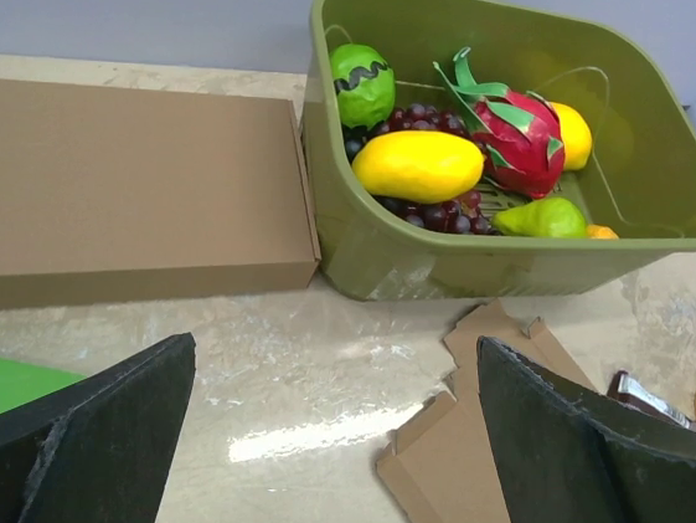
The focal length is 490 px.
depth to the spot at pixel <114, 26>: 493 mm
farther from camera (the spot at pixel <486, 208> vs the spot at pixel <486, 349>): The spot at pixel <486, 208>
sensor-to-spot at pixel <158, 52> distance: 529 mm
the spot at pixel <221, 301> depth value: 434 mm
nearer of the spot at pixel <659, 450> and the spot at pixel <127, 165>: The spot at pixel <659, 450>
